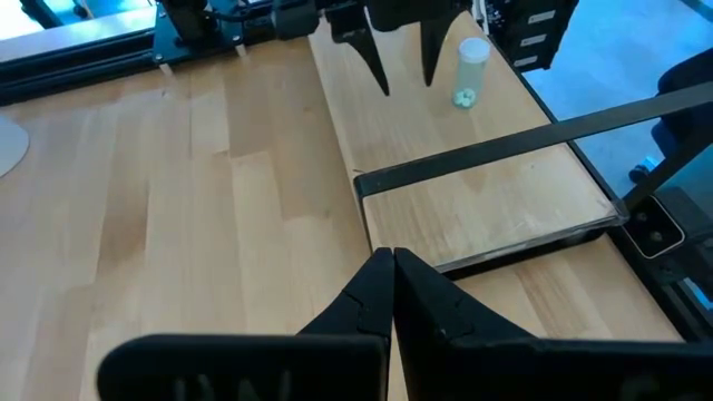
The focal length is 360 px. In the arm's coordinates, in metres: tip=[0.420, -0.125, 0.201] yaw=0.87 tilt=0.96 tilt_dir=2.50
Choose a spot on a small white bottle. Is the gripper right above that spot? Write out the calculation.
Small white bottle: pixel (474, 49)
Spot straight below the gripper: (397, 381)
Offset right in the image: about 0.081 m
Offset up in the image: about 0.241 m
Image right, in the arm's axes = (cos(yaw), sin(yaw)) = (cos(0.87), sin(0.87)) = (0.645, 0.764)
Image up, in the arm's axes = (-sin(yaw), cos(yaw)) = (-0.764, 0.645)
Move = offset right * image right + offset up * image up = 0.081 * (0.645, 0.764) + 0.241 * (-0.764, 0.645) = (-0.132, 0.217) m
Target = tip + move = (0.420, -0.125) + (-0.132, 0.217) = (0.288, 0.092) m
Length of the move = sqrt((-0.132)^2 + 0.217^2) = 0.254 m
Lined up (within 0.02 m)? 0.254 >= 0.02, so no
